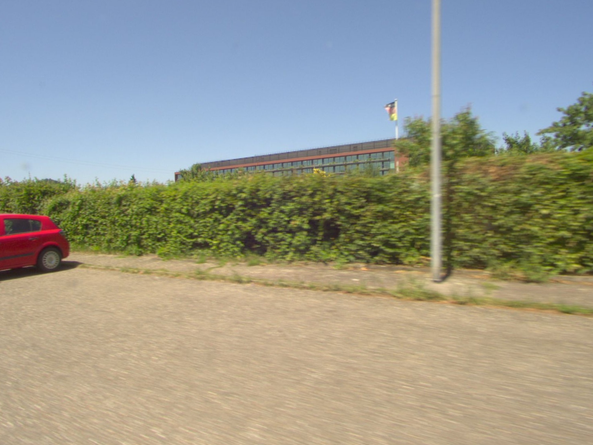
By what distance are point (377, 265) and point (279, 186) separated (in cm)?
275

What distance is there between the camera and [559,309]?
5304 mm

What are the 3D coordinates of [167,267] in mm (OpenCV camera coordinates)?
(-3044, 1027, 9192)

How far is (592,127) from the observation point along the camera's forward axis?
16.6 m

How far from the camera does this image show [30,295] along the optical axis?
691cm

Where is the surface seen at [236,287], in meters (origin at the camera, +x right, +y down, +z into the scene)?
(-1.11, 1.17, 7.29)

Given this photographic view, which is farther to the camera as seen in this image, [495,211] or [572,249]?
[495,211]

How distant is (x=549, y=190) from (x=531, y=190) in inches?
12.4

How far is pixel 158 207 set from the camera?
1094 cm

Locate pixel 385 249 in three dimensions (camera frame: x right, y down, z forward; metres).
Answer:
(1.79, 0.54, 8.20)

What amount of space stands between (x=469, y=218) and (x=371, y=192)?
193cm

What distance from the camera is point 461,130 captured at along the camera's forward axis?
9.46m

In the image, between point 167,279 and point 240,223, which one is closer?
point 167,279

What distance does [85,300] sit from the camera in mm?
6473

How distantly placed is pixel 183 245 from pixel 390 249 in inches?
219

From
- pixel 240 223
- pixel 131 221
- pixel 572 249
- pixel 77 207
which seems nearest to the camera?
pixel 572 249

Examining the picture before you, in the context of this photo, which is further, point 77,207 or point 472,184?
point 77,207

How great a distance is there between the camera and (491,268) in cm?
730

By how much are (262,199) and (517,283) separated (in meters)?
5.23

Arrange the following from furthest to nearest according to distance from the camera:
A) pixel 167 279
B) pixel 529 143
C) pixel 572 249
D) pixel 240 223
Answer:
pixel 529 143
pixel 240 223
pixel 167 279
pixel 572 249

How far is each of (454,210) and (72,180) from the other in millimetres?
14132

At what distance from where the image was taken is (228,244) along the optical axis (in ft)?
32.6

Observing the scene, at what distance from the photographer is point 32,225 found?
9326 mm
